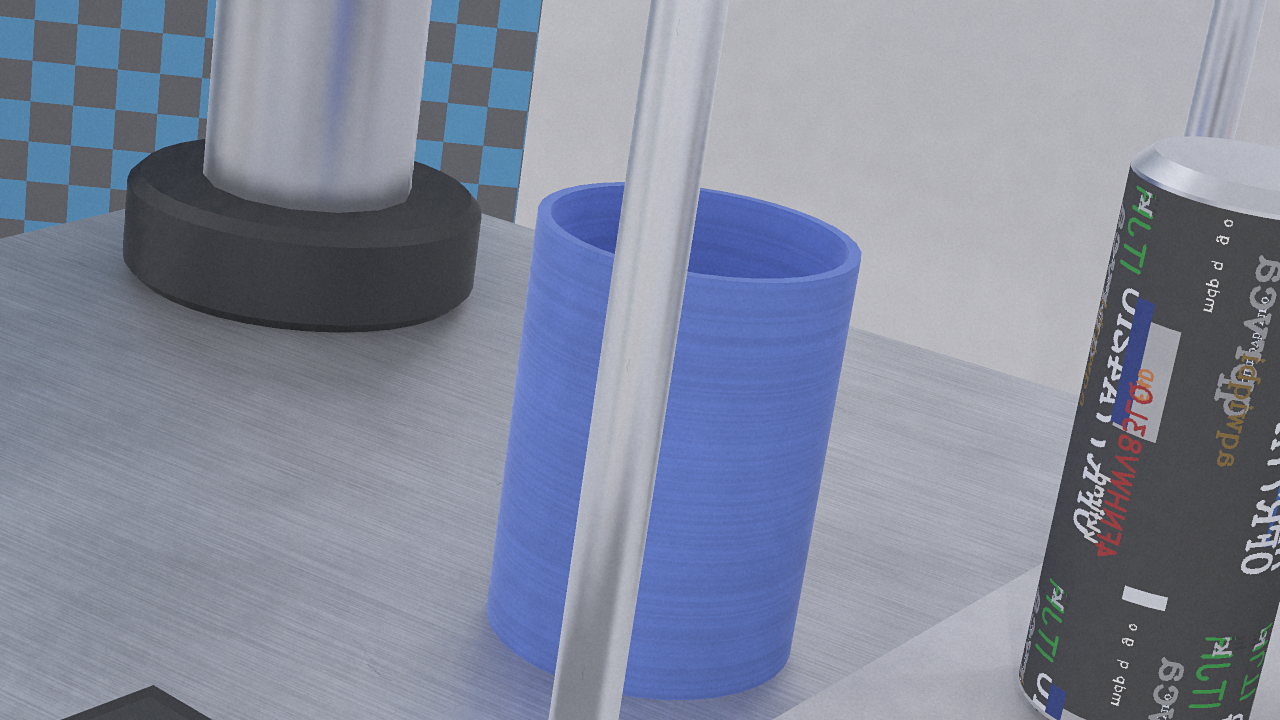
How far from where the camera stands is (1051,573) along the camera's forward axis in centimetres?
50.6

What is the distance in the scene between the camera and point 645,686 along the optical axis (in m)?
0.531

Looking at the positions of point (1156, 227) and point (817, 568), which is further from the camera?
point (817, 568)

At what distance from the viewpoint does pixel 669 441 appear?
20.09 inches

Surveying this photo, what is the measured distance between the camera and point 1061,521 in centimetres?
50.3

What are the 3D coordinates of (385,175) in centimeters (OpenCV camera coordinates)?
(-8.6, -6.3, 75.8)

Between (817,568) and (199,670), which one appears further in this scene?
(817,568)

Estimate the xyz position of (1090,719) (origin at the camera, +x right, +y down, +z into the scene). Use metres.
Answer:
(0.101, 0.080, 0.499)

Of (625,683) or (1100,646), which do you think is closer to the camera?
(1100,646)

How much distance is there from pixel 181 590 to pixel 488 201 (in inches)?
87.16

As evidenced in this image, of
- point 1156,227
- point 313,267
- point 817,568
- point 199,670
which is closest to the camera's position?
point 1156,227

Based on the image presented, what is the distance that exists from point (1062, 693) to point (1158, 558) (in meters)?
0.042

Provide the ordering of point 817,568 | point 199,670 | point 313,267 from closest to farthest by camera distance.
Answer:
point 199,670 → point 817,568 → point 313,267

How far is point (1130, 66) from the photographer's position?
0.942 meters

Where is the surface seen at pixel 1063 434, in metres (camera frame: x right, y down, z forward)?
(0.142, 0.025, 0.749)

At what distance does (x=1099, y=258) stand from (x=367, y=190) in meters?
0.361

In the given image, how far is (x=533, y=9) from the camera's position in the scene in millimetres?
2674

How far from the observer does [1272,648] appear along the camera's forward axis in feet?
1.872

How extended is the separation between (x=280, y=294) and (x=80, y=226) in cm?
12.1

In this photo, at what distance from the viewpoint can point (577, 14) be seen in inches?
42.18

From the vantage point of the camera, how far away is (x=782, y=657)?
0.554m

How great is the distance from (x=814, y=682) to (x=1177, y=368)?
0.133 m

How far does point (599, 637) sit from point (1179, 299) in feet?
0.478
